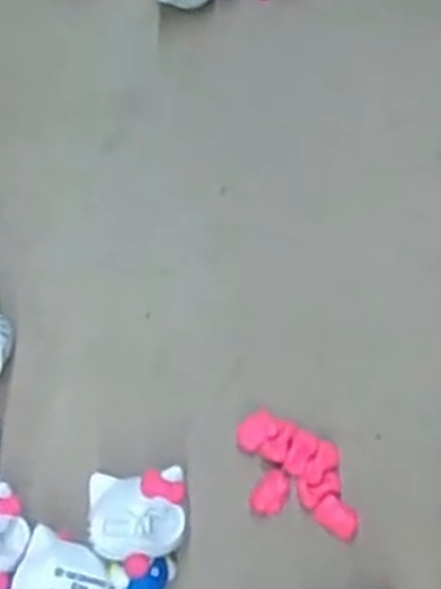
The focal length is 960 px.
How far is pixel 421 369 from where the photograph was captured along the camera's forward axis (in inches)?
11.14

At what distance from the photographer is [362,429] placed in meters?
0.28

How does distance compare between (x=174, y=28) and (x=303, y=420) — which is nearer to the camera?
(x=303, y=420)

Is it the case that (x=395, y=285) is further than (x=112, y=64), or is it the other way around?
(x=112, y=64)

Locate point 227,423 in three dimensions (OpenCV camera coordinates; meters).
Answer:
(0.002, 0.037, 0.285)

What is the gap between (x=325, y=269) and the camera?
29.9 centimetres

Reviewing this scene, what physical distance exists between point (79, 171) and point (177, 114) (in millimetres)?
39

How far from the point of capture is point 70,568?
259 mm

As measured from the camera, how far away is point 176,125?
32.8 cm

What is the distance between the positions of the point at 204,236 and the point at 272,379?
5.3 cm

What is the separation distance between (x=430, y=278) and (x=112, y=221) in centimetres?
10.5

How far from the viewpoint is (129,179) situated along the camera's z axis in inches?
12.74

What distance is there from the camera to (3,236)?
1.048 ft

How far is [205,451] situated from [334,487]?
0.127 ft

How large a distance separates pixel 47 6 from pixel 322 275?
5.84 inches

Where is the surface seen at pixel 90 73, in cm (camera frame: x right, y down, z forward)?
(-4.6, -7.9, 34.1)

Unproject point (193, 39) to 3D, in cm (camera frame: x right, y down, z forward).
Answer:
(-1.0, -9.2, 34.0)

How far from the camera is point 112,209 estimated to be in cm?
32.0

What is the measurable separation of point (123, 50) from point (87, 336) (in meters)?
0.11

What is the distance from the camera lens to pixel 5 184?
329 mm
